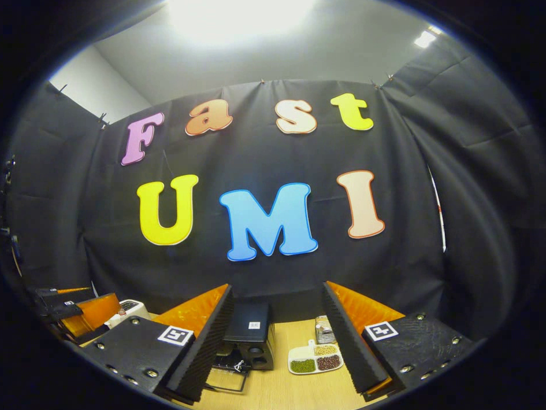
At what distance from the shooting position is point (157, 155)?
0.712 m

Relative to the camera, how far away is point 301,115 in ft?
2.365

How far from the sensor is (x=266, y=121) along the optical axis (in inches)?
28.41

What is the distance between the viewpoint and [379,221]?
638mm

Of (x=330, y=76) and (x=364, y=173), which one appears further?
(x=330, y=76)

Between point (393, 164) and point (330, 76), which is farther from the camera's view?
point (330, 76)

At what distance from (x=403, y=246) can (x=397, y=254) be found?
46mm

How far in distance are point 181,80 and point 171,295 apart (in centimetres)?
182.7

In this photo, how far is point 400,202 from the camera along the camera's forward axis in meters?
0.636

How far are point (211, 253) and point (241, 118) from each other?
65.4 cm

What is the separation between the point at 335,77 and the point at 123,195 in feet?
4.523

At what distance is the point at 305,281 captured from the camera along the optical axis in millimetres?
628

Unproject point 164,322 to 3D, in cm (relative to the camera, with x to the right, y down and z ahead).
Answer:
(-6.2, 7.6, 7.1)

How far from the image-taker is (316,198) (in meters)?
0.668

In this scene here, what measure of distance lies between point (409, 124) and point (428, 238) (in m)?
0.609

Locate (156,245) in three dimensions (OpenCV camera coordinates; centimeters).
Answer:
(-49.8, 19.3, 65.9)

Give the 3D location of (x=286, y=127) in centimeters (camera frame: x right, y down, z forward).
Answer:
(5.8, -36.8, 71.0)

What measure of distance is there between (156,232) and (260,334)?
60.5cm

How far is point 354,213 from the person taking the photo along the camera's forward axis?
2.134 feet

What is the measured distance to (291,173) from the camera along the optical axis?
0.680 m
